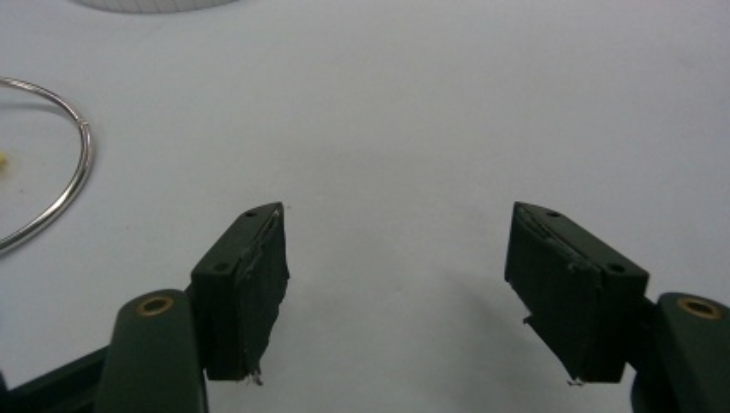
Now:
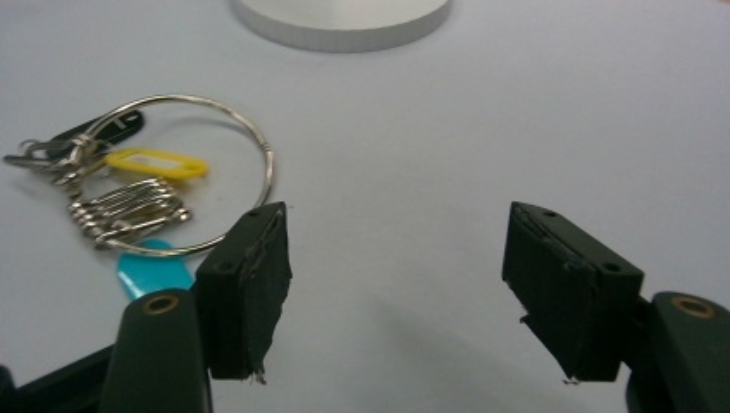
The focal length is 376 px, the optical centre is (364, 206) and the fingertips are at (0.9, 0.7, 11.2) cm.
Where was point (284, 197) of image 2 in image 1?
[106, 183]
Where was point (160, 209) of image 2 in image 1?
out of view
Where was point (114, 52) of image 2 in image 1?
out of view
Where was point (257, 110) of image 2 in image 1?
[75, 87]
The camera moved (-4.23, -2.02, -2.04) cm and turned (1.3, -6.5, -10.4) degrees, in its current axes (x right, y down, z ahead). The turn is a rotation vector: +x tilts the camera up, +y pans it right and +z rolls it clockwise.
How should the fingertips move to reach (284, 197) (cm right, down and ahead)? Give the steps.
Same point in image 1: (106, 183)
Lens distortion: small
With the camera's turn undone = (106, 183) rotated by (-1.3, 6.5, 10.4) degrees = (172, 153)
Shift in x = 172 - 284 = -112 px
Pixels from centre = 172 - 364 = -192 px
Depth = (focal length · move right - pixels from centre · move ahead) / shift = (376 · (-4.23) - (-192) · (-2.04)) / (-112) = (-1590.48 - 391.68) / (-112) = -1982.16 / (-112) = 17.7 cm
Right of the camera = (x - centre x) · depth / focal length = (284 - 364) · 17.7 / 376 = -3.8 cm
Down from the camera = (y - centre y) · depth / focal length = (197 - 206) · 17.7 / 376 = -0.4 cm
From the fingertips = (right, down, depth) - fingertips = (-3.8, -0.4, 17.7) - (0.9, 0.7, 11.2) = (-4.7, -1.1, 6.5) cm
Between the fingers? no
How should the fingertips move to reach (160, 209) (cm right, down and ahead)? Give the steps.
Same point in image 1: out of view, so can't triangulate
Depth by eye ≈ 16.0 cm
Right of the camera = (x - centre x) · depth / focal length = (160 - 364) · 16.0 / 376 = -8.7 cm
Down from the camera = (y - centre y) · depth / focal length = (209 - 206) · 16.0 / 376 = 0.1 cm
From the fingertips = (right, down, depth) - fingertips = (-8.7, 0.1, 16.0) - (0.9, 0.7, 11.2) = (-9.6, -0.6, 4.8) cm
Between the fingers? no
